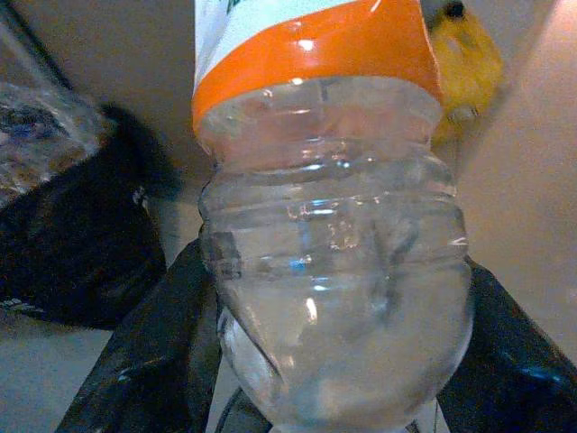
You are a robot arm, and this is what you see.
### i need the depth for the orange-banded label near (x=317, y=50)
Give it in cm. No need to be exact.
about 6 centimeters

### Depth of the surface at (x=464, y=315) from the viewer? Give it in cm. No need to be exact.
about 7 centimeters

### What's the distance to the surface at (x=278, y=367) from the camera position? Give it in cm. No need to be exact.
about 7 centimeters

### Which is nearest the camera out of the surface at (x=514, y=403) and the surface at (x=53, y=146)?
the surface at (x=514, y=403)

### Quick one: depth of the surface at (x=239, y=348)? Give it in cm. No need to be exact.
about 7 centimeters

